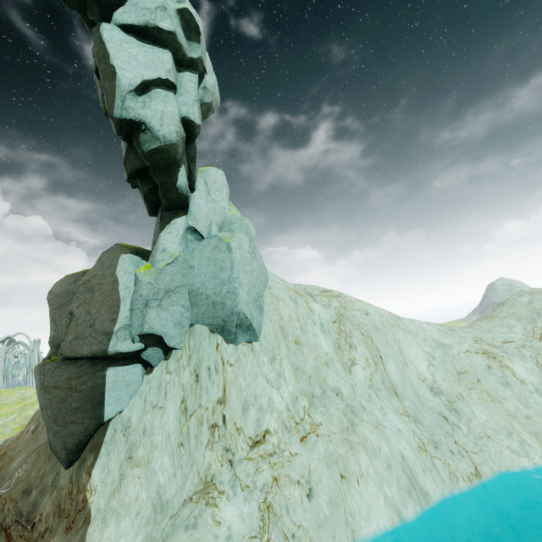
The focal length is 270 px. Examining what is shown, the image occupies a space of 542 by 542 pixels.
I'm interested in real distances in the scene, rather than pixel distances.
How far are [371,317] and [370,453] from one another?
770 centimetres

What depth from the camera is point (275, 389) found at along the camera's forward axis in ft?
44.9

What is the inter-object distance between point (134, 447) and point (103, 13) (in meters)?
21.1

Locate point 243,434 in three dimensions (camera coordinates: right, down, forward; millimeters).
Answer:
(-1280, 7581, 12602)

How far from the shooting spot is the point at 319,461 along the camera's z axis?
1138 cm

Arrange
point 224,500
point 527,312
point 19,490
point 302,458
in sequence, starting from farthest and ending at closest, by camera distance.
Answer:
1. point 527,312
2. point 19,490
3. point 302,458
4. point 224,500

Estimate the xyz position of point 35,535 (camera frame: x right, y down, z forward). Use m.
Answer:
(-10.44, 11.72, 12.00)

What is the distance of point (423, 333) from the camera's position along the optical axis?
18.0 m

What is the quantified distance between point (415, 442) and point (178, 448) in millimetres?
10991

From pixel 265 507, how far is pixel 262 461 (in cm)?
156

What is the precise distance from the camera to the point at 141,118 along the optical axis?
12.6 meters

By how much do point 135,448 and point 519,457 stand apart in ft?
59.3

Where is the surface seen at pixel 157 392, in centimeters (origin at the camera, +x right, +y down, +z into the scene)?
(-608, 649, 1448)

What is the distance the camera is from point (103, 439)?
45.2 ft

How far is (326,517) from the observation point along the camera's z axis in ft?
33.6

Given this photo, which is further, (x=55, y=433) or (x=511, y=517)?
(x=55, y=433)

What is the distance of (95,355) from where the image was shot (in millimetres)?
14000

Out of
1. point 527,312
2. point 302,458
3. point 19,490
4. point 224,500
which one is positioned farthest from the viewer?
point 527,312

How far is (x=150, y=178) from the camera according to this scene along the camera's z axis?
15312 millimetres

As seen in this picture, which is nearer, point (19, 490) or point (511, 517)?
point (511, 517)

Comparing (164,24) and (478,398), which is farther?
(478,398)

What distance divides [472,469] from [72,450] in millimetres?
18783

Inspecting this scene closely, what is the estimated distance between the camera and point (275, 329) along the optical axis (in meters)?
15.5
